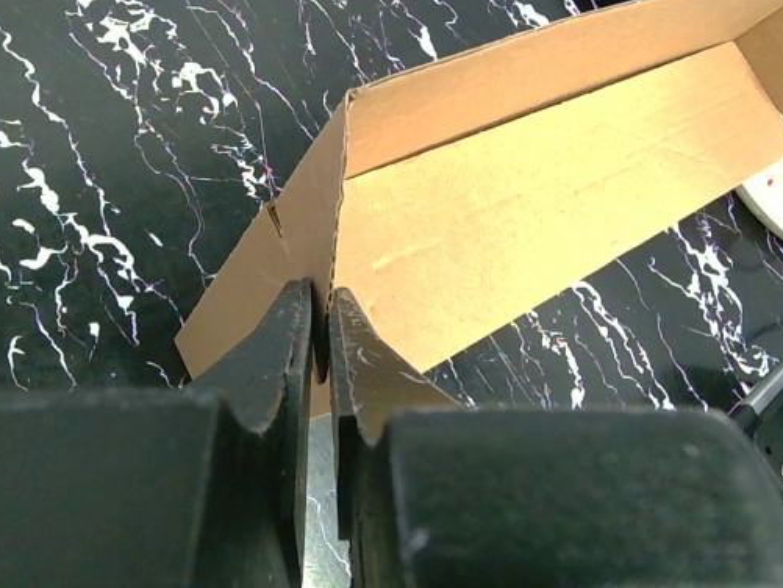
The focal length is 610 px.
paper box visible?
yes
